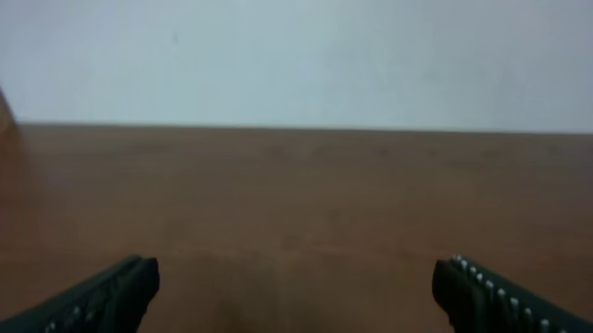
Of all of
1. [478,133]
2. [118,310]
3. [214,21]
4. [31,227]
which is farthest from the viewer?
[478,133]

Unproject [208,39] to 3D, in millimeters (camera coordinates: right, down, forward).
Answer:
(-163, -230, 538)

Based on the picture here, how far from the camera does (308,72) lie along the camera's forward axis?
57.0 centimetres

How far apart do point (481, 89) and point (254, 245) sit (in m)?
0.545

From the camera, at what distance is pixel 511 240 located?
1.160 feet

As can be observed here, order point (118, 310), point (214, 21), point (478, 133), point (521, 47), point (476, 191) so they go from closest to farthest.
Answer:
point (118, 310), point (476, 191), point (214, 21), point (521, 47), point (478, 133)

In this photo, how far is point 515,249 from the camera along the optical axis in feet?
1.116

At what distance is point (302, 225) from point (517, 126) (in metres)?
0.560

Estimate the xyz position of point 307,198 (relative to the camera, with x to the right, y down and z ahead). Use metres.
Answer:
(0.011, 0.043, 0.411)

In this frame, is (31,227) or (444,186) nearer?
(31,227)

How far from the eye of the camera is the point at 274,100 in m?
0.595

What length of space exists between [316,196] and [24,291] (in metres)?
0.319

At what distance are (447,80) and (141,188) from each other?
0.574 metres

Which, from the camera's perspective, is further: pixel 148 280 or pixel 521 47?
pixel 521 47

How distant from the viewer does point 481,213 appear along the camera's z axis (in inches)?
15.55

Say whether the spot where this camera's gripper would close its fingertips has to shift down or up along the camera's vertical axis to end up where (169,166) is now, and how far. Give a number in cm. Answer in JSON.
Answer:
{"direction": "up", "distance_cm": 3.4}

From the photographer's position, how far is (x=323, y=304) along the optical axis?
0.274 m

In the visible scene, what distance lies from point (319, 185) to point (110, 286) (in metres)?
0.374

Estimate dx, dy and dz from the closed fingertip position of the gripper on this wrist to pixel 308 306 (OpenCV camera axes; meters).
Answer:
(0.009, 0.093, 0.176)

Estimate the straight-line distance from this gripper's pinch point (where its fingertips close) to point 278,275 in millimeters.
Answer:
219

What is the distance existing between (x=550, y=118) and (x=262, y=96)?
0.607 metres

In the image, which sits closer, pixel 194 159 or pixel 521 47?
pixel 194 159

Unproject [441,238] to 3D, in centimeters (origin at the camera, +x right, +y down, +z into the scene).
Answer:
(16.8, 8.4, 35.3)

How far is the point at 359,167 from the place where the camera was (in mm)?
487

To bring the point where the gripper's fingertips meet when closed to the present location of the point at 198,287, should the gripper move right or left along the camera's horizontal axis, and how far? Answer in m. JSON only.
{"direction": "left", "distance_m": 0.094}

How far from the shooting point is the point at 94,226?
1.154 ft

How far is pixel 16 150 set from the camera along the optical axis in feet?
1.645
